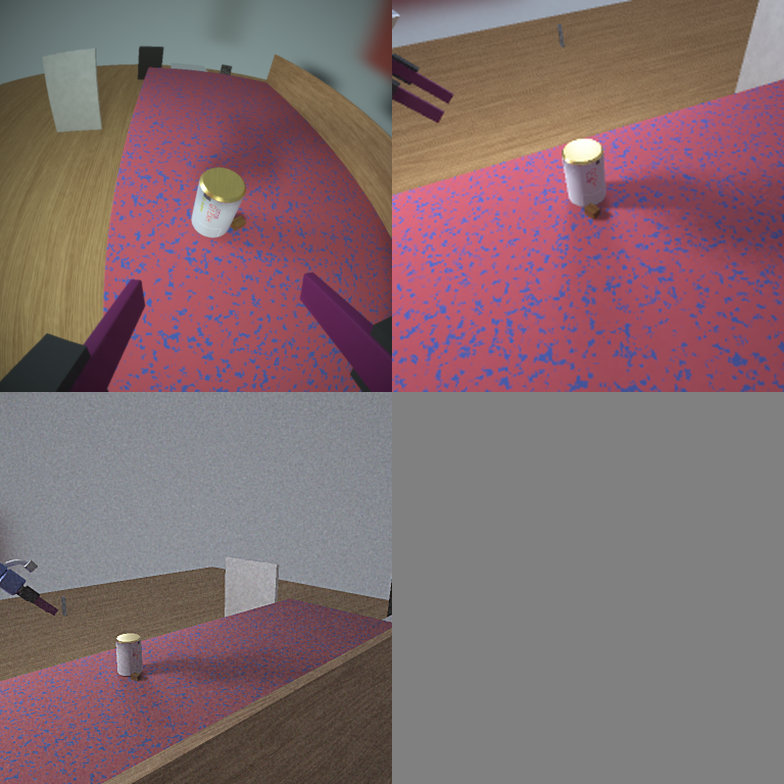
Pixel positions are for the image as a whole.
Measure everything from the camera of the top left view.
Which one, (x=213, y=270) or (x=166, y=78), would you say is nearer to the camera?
(x=213, y=270)

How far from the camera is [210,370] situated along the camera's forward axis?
220mm

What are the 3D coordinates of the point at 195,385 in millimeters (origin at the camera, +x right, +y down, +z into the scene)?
(-5, 263, 202)

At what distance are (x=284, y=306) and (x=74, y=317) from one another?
104.7cm

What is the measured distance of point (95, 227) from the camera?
3.931 feet

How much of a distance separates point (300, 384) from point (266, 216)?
340 mm

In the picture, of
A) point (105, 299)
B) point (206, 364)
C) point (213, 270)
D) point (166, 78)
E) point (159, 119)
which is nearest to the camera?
point (206, 364)

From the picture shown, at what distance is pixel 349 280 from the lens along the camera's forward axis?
0.332 meters

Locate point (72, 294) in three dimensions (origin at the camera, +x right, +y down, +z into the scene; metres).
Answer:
(-0.681, 0.533, 0.899)

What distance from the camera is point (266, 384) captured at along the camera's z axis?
20.4 cm

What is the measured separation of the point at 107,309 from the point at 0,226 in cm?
152.2

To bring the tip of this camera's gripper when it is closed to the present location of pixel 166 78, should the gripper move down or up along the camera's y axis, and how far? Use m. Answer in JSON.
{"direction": "up", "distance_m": 0.643}

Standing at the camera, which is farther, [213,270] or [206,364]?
[213,270]

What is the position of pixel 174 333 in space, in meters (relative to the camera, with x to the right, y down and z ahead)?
(-0.034, 0.199, 0.253)

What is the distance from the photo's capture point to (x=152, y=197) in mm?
414

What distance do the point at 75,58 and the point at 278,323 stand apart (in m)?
2.087

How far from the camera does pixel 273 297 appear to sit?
0.305m

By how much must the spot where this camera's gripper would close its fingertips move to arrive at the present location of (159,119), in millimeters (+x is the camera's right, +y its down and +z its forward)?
(-133, -298, 520)

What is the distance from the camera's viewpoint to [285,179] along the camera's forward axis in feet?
1.693

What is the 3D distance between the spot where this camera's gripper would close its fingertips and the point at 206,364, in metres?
0.222

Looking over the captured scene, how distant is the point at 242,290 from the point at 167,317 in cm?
12.8

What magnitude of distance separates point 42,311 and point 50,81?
72.97 inches

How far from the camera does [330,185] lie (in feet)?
1.755

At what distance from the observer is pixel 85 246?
1.099 meters

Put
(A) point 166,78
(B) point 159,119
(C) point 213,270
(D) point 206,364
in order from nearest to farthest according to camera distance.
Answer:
1. (D) point 206,364
2. (C) point 213,270
3. (B) point 159,119
4. (A) point 166,78

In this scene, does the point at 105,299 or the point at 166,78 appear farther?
the point at 166,78
